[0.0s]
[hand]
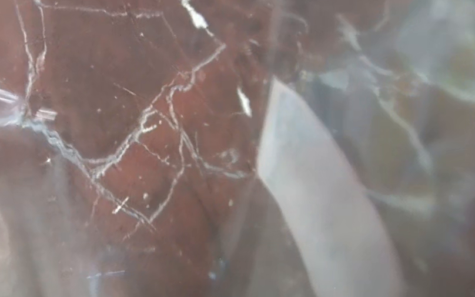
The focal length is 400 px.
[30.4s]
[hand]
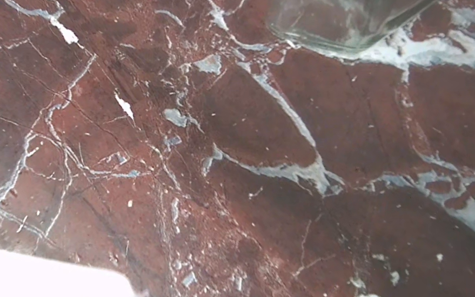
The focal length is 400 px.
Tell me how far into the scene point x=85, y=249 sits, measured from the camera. 7.8 inches
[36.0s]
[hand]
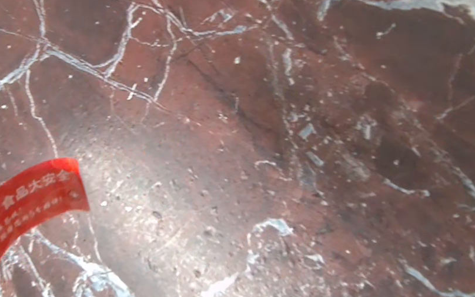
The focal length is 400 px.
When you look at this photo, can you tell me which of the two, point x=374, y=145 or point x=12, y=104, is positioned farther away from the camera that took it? point x=12, y=104
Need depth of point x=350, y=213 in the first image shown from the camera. 8.2 inches
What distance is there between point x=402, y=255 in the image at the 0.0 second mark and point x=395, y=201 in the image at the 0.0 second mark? 0.9 inches
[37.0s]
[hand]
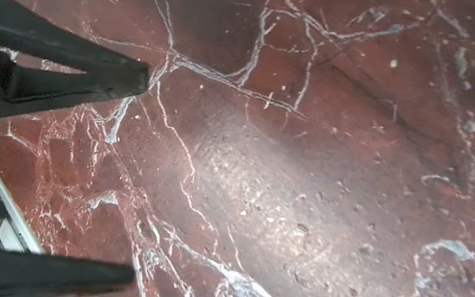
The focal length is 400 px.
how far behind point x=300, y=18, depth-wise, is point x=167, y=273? 2.2 inches
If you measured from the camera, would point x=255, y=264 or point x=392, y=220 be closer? point x=392, y=220
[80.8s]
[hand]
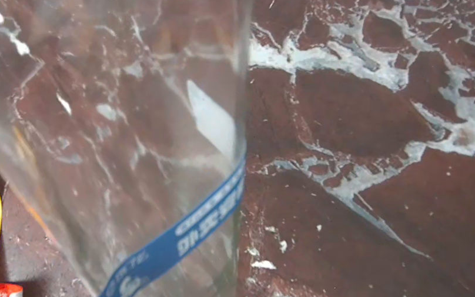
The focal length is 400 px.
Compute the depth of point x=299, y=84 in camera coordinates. 9.8 inches
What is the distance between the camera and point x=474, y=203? 10.1 inches
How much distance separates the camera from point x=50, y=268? 8.5 inches
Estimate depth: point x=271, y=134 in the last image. 9.6 inches
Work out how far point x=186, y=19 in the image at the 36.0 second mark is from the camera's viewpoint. 8.0 inches
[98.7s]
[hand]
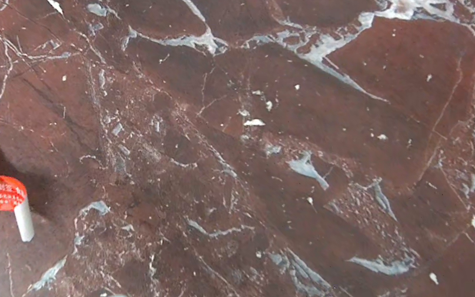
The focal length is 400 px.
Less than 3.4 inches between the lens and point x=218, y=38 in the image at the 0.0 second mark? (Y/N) N
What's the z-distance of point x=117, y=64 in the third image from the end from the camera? 5.3 inches
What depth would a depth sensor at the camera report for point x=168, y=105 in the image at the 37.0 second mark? 9.9 inches
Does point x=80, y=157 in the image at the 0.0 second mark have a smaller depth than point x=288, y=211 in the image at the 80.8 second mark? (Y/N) Y
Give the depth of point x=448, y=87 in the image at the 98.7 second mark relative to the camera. 11.4 inches
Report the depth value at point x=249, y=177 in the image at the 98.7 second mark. 9.6 inches
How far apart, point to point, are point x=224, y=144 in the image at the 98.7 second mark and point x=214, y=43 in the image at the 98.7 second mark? 2.4 inches
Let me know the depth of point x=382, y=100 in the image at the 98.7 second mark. 10.9 inches
